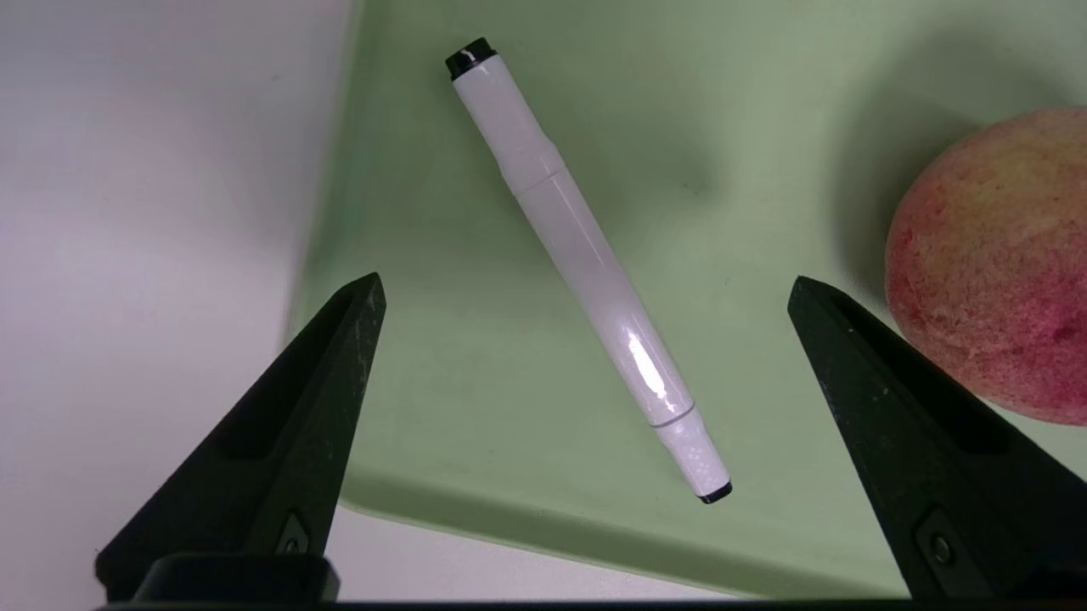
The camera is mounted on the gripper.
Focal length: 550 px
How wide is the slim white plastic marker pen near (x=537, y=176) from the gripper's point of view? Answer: 0.014 meters
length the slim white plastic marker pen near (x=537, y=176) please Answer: 0.149 meters
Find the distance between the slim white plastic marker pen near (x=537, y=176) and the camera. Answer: 0.140 meters
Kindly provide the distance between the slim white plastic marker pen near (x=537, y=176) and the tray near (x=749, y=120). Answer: 0.061 meters
